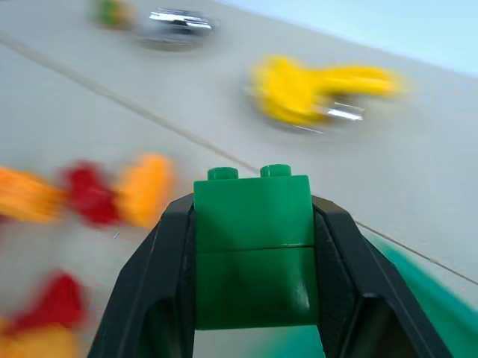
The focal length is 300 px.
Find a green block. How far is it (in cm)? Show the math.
Location: (255, 287)
Edge pixels: (254, 250), (258, 326)
Apparent size = √((258 - 254)² + (326 - 250)²) = 76 px
Physical size ≈ 1.9 cm
Distance = focal length × physical size / apparent size = 300 × 1.9 / 76 = 7.5 cm
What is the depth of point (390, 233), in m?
0.254
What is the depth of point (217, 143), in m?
0.339
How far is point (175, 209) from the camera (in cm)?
7.8
